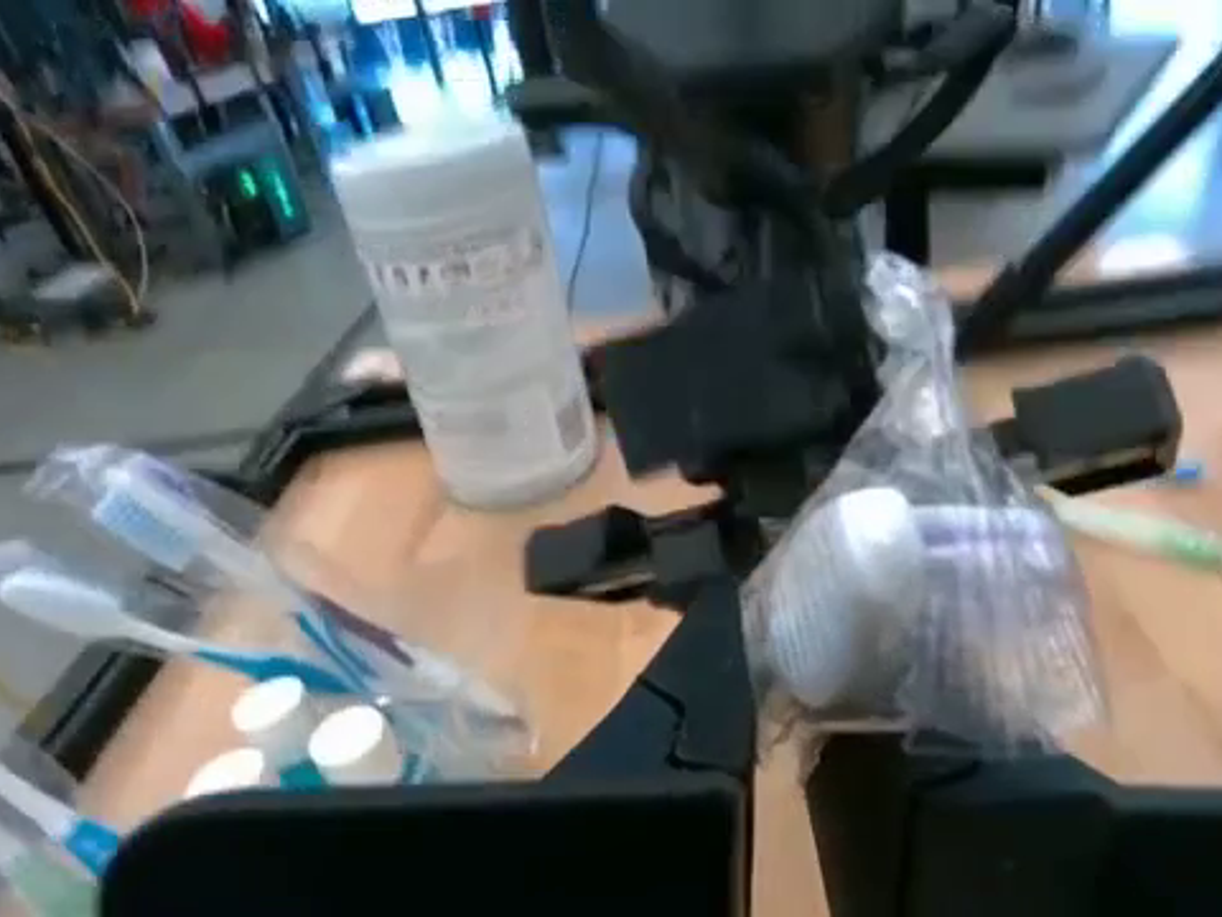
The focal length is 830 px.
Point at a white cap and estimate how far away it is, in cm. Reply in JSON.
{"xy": [357, 752], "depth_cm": 24.6}
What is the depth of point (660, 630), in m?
0.406
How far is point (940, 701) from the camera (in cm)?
6.6
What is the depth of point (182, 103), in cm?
385.9
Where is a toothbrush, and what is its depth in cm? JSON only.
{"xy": [52, 597], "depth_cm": 23.3}
